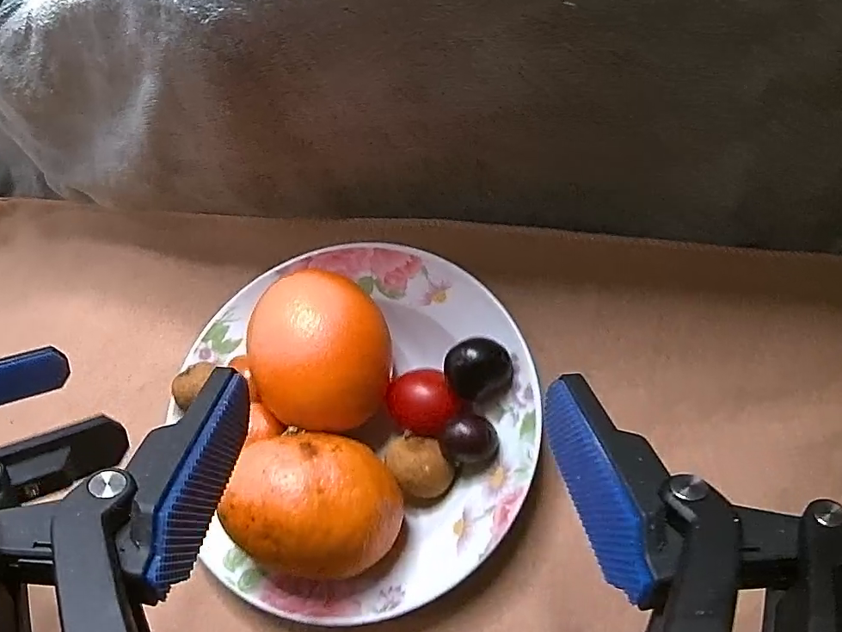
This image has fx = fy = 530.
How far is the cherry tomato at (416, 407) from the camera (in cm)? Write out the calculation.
True span ≈ 2.8 cm
Edge pixels: (394, 421), (450, 387)
Span in the image = √((450 - 394)² + (421 - 387)²) = 66 px
Depth = focal length × true span / span in the image = 530 × 2.8 / 66 = 22.5 cm
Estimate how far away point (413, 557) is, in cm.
18.6
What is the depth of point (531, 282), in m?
0.249
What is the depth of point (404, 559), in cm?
18.7
